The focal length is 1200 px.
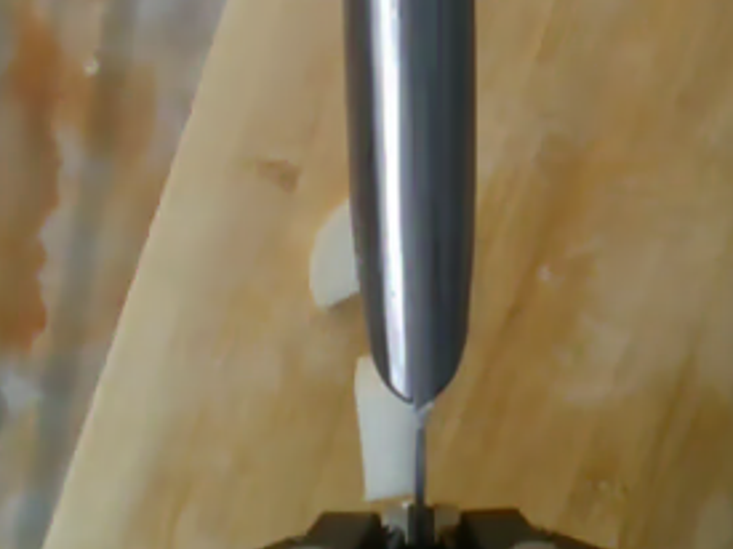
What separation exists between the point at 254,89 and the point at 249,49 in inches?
0.49

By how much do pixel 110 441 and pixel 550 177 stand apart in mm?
165

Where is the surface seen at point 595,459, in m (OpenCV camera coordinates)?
(0.075, 0.061, 0.395)

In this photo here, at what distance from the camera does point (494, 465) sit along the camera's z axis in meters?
0.395

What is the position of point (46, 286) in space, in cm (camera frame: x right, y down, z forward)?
(-10.5, 0.4, 40.7)

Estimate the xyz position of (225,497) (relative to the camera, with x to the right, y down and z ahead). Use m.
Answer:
(-0.045, 0.072, 0.401)

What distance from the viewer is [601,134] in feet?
1.237

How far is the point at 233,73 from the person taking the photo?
37.4 centimetres

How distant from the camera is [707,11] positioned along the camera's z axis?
369 millimetres

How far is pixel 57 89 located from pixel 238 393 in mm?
114

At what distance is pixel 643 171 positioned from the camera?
379 millimetres

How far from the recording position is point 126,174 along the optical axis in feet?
1.308

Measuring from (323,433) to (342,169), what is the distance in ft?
0.283

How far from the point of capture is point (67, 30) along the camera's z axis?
390 millimetres

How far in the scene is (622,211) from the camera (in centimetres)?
38.2

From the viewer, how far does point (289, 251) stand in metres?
0.385

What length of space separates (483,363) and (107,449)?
4.90 inches

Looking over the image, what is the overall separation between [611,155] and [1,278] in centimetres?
20.4
